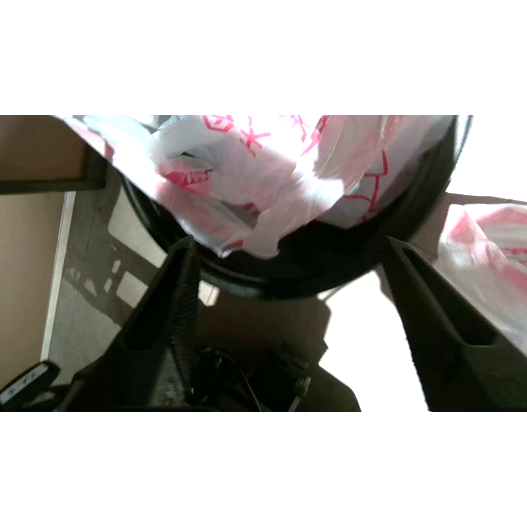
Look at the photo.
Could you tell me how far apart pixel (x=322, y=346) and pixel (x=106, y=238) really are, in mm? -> 483 millimeters
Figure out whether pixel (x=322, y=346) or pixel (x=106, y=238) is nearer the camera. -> pixel (x=322, y=346)
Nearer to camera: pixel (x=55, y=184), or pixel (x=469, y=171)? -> pixel (x=469, y=171)
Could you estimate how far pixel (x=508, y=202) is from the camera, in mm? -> 384 millimeters
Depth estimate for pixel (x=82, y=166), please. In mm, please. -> 605 millimeters
